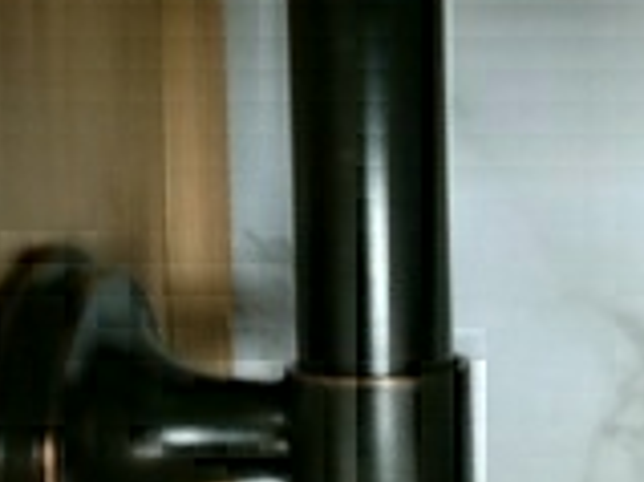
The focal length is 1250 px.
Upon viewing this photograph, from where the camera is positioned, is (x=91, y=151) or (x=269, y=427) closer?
(x=269, y=427)

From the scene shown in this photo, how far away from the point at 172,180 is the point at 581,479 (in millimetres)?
99

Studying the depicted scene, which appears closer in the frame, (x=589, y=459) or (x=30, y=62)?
(x=30, y=62)

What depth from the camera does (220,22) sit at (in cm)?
24.6

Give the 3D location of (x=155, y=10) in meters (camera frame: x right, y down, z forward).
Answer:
(-0.030, -0.042, 0.225)

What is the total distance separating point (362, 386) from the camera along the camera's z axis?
0.16m

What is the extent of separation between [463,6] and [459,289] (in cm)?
5.7

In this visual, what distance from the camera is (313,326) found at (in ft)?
0.54

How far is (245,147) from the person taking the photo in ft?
0.82

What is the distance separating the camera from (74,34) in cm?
18.6

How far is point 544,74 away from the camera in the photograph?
0.800 feet

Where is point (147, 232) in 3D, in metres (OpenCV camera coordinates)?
(-0.031, -0.001, 0.221)

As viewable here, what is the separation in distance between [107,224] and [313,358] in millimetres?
52

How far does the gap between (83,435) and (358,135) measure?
2.02 inches

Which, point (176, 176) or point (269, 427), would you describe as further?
point (176, 176)

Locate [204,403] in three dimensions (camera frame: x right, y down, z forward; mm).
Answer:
(-16, 21, 168)

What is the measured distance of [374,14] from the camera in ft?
0.52

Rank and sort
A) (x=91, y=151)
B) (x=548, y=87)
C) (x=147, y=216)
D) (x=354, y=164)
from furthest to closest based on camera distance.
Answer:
1. (x=548, y=87)
2. (x=147, y=216)
3. (x=91, y=151)
4. (x=354, y=164)

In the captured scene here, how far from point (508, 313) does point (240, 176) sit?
60mm

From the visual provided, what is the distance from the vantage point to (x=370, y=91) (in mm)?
159

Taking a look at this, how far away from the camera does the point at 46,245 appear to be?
0.573ft

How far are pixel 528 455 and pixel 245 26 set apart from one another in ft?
0.34

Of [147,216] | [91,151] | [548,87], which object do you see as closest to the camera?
[91,151]
